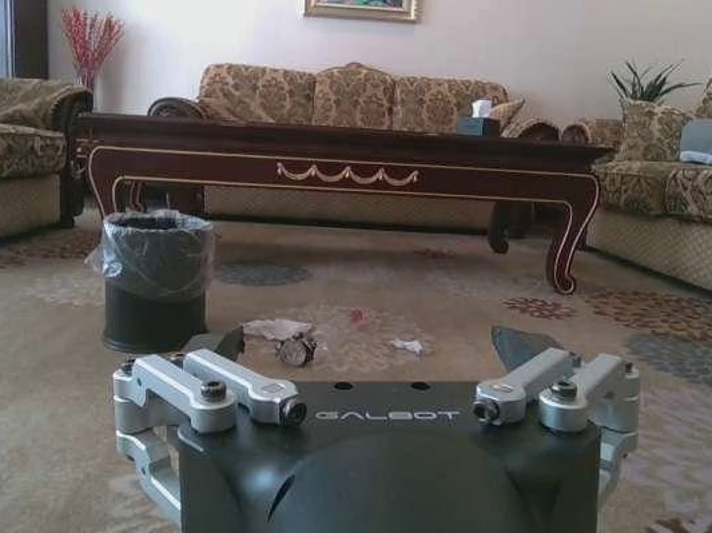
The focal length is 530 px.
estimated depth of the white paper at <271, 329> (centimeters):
122.9
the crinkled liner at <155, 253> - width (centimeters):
23.3
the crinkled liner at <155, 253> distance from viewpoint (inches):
41.6
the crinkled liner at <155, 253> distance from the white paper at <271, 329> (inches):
13.1
